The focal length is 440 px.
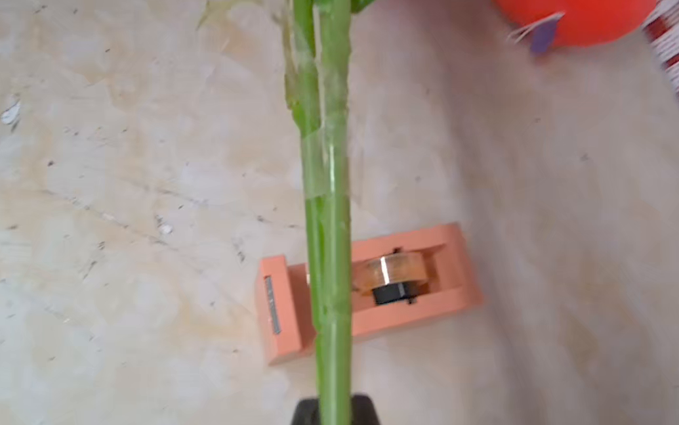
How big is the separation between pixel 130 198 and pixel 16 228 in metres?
0.06

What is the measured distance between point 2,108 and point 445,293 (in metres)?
0.29

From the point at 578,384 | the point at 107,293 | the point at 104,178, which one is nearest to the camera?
the point at 107,293

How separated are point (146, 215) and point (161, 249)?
0.074 feet

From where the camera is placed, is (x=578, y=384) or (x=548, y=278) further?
(x=548, y=278)

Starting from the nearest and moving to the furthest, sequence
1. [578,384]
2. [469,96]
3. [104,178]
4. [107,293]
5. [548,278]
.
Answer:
[107,293], [104,178], [578,384], [548,278], [469,96]

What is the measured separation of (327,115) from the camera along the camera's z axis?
8.6 cm

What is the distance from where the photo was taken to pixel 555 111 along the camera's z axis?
14.98 inches

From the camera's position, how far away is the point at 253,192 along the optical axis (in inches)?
11.53

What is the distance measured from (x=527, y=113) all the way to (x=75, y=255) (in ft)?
1.15

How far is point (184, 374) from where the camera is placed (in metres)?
0.25

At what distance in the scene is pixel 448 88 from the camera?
0.36 m

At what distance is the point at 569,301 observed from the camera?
0.32m

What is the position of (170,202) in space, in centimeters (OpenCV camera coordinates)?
(-10.7, -0.7, 27.8)

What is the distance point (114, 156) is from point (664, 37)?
0.54m

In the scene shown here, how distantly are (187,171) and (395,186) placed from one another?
145 mm

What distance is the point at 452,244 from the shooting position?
0.25 metres

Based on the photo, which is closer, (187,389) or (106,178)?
(187,389)

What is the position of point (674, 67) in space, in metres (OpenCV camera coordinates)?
(0.350, -0.142, 0.461)

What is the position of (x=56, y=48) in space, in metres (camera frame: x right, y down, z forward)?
(-0.197, -0.106, 0.295)

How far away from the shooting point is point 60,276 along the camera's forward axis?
249 mm

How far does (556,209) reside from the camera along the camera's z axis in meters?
0.34
